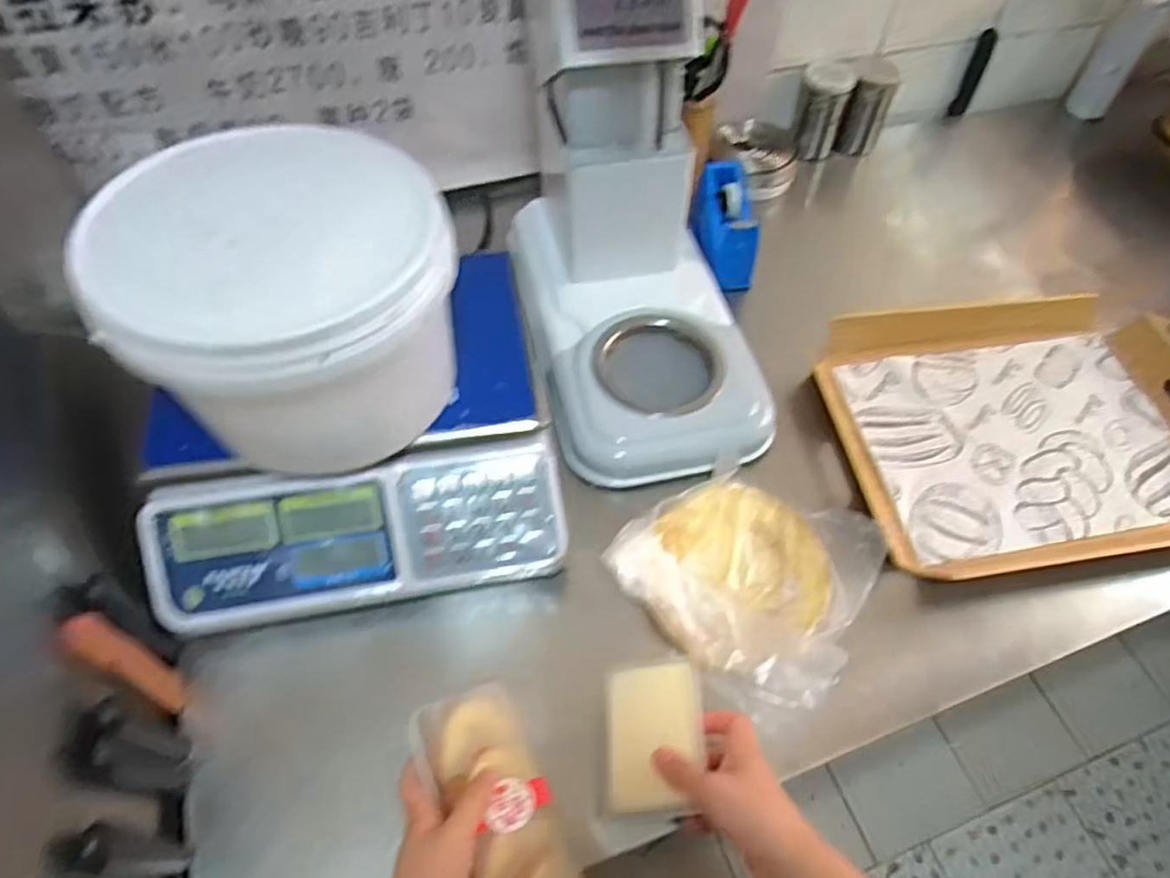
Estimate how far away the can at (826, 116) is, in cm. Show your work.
Edges: (832, 60), (815, 161)
Actual size ≈ 14.6 cm
Apparent size = sqrt((832 - 815)^2 + (161 - 60)^2) = 102 px
Focal length ≈ 680 px
Distance = focal length * actual size / apparent size = 680 * 14.6 / 102 = 97.3 cm
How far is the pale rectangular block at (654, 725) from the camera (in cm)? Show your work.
Edges: (655, 663), (657, 813)
Actual size ≈ 11.3 cm
Apparent size = sqrt((657 - 655)^2 + (813 - 663)^2) = 150 px
Distance = focal length * actual size / apparent size = 680 * 11.3 / 150 = 51.2 cm
